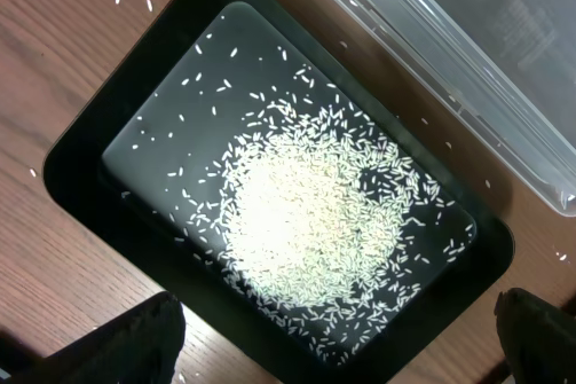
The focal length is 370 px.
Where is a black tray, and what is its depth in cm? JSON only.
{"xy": [84, 188], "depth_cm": 25.9}
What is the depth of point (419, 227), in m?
0.283
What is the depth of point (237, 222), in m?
0.279
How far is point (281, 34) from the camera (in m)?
0.255
